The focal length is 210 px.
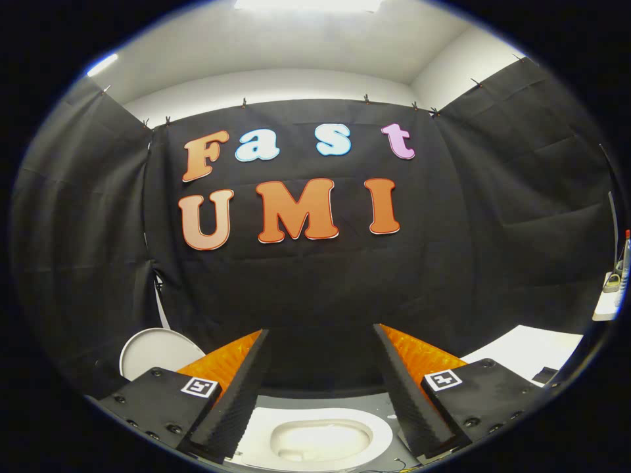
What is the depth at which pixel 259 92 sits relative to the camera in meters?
1.24

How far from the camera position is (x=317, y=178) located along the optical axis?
1105 millimetres

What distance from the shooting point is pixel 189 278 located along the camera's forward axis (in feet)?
3.70

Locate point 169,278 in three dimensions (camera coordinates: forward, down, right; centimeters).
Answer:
(109.9, 30.6, -94.0)

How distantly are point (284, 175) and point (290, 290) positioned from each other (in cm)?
71.9

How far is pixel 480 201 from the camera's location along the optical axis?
1.01m

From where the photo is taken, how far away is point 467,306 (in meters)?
1.05

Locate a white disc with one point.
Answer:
(156, 352)

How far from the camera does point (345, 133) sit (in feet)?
3.76

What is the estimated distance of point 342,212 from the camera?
111.9cm

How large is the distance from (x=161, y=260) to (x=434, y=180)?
1821mm

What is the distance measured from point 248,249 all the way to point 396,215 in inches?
33.12

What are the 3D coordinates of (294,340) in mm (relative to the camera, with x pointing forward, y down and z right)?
(1142, 728, -134)

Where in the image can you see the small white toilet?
(321, 436)

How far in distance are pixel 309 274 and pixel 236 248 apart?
43.3 centimetres

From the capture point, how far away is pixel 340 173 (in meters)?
1.12
